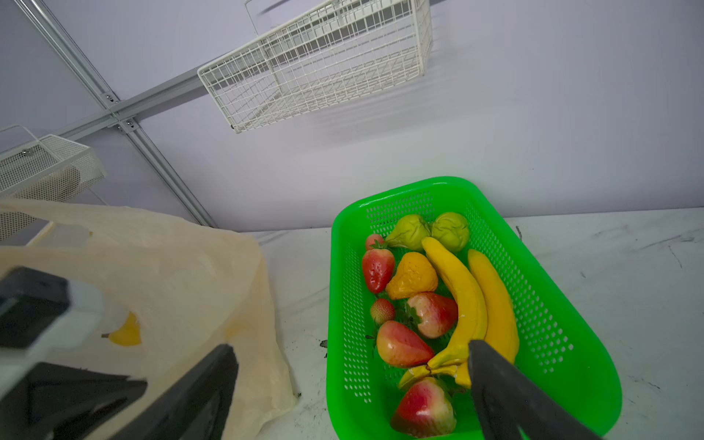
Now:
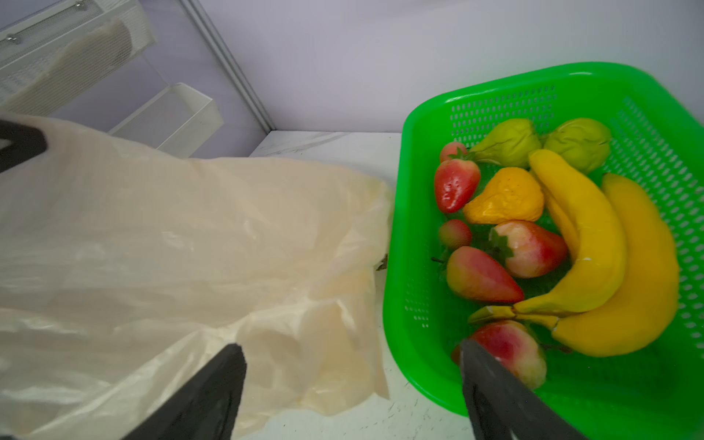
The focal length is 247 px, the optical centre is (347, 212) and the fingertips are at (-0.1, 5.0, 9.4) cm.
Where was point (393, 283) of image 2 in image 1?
[333, 367]
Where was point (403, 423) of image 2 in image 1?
out of view
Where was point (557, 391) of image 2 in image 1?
[468, 429]
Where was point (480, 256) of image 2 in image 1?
[398, 327]
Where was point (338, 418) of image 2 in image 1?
out of view
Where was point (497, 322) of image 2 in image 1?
[418, 382]
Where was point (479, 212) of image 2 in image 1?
[396, 289]
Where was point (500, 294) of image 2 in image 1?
[416, 356]
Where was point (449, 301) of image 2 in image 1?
[385, 373]
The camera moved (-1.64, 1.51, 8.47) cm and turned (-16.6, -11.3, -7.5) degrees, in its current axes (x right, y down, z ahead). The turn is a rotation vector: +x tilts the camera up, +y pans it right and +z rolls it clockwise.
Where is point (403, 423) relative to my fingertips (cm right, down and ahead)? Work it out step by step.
Match in image 1: out of view, so can't triangulate
Depth ≈ 24.7 cm
Right of the camera ≈ 5.6 cm
Down from the camera ≈ 19.7 cm
From the fingertips = (right, down, depth) − fingertips = (5.6, 19.7, 24.7) − (-0.1, 5.0, 9.4) = (5.7, 14.7, 15.3) cm
Between the fingers? no
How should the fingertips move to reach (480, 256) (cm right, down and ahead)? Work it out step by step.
Match in image 1: (398, 327)
Lens distortion: small
Corrected for the turn = (398, 327) rotated by (16.6, 11.3, 7.5) degrees = (434, 260)
Disparity in x = 434 − 480 = -46 px
Pixels from centre = 434 − 347 = 87 px
Depth = (focal length × move right − pixels from centre × move ahead) / disparity = (247 × (-1.64) − 87 × 8.47) / (-46) = (-405.08 − 736.89) / (-46) = -1141.97 / (-46) = 24.8 cm
Right of the camera ≈ 13.3 cm
Down from the camera ≈ 4.1 cm
From the fingertips = (right, down, depth) − fingertips = (13.3, 4.1, 24.8) − (-0.1, 5.0, 9.4) = (13.4, -0.9, 15.4) cm
Between the fingers? no
